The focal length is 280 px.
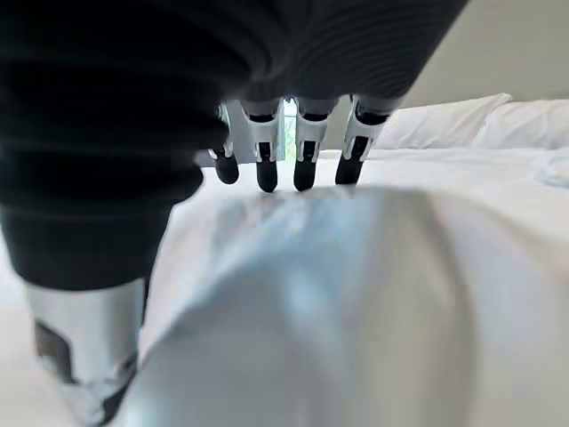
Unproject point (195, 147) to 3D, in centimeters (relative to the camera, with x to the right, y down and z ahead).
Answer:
(-1.6, -1.7, 6.1)

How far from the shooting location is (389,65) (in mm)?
79

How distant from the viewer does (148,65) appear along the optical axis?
4.7 cm

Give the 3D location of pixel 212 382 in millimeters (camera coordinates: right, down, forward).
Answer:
(-16, 44, 79)

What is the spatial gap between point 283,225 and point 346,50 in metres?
0.093

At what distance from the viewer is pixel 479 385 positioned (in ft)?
0.253

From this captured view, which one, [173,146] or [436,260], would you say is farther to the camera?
[436,260]

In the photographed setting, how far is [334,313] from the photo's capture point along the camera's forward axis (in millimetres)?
98

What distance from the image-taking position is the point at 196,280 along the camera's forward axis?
0.116 metres

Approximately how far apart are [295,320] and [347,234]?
6.0cm

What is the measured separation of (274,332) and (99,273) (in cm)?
5.5

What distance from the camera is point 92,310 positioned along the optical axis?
0.062 metres

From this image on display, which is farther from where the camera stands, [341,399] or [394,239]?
[394,239]

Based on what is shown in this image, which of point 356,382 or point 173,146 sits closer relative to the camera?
point 173,146

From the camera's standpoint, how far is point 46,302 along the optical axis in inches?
2.39

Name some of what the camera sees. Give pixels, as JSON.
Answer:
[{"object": "duvet", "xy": [373, 294]}]

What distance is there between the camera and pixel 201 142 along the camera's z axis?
0.061 m

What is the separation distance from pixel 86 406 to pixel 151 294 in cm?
4.5
